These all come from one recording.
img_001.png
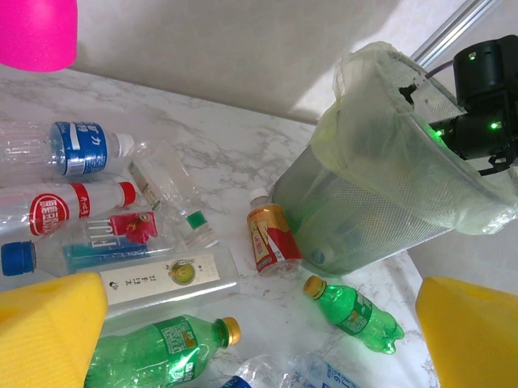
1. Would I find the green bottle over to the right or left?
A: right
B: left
A
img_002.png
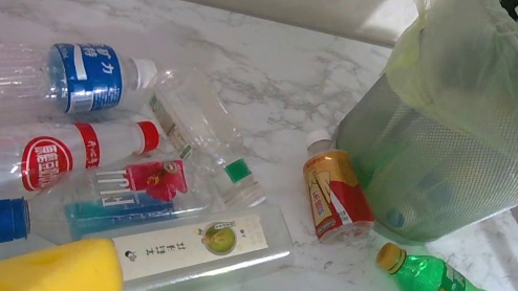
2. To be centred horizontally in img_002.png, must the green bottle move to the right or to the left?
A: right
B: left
B
